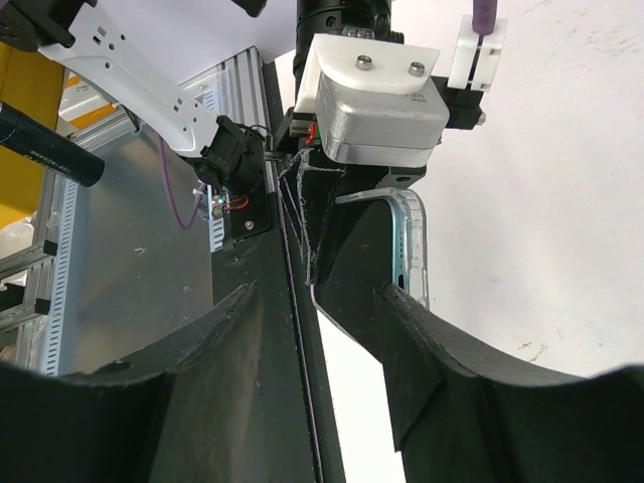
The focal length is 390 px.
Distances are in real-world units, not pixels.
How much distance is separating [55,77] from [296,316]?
2772 mm

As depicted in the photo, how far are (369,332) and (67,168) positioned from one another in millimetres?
799

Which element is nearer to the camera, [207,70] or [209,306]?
[209,306]

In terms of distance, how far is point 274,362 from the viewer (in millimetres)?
528

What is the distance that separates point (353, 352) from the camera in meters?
0.49

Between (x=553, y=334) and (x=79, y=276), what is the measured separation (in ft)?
2.56

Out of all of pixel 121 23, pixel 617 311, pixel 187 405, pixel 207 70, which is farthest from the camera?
pixel 207 70

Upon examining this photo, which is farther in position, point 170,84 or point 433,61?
point 170,84

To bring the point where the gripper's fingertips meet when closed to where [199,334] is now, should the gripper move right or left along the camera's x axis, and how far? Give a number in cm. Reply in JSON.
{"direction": "left", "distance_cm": 2.8}

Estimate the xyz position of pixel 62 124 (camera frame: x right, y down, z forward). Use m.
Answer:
(-0.861, -0.396, 1.280)

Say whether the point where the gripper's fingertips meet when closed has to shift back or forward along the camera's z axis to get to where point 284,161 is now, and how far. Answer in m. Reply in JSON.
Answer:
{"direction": "forward", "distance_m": 0.112}

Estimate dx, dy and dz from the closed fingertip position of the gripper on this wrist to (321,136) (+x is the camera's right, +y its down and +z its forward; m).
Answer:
(0.001, -0.060, 0.003)

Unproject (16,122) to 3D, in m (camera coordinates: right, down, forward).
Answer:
(-0.526, -0.209, 0.665)

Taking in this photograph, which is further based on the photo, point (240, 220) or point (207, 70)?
point (207, 70)

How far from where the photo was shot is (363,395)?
1.537 feet

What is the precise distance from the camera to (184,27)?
0.72 m

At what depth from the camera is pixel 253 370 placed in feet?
0.44

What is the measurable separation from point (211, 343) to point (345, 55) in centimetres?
10.6

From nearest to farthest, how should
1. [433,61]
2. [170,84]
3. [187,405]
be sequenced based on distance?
[187,405] → [433,61] → [170,84]

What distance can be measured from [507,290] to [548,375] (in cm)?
41.9

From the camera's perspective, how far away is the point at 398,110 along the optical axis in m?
0.13

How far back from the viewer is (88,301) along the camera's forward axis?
0.71 m

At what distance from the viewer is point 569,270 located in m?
0.43

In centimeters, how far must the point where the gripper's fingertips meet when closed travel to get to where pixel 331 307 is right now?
10.3

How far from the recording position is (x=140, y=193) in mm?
749

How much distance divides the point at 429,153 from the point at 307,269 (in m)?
0.14

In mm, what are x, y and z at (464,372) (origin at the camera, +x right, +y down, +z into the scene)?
(25, 23, 69)
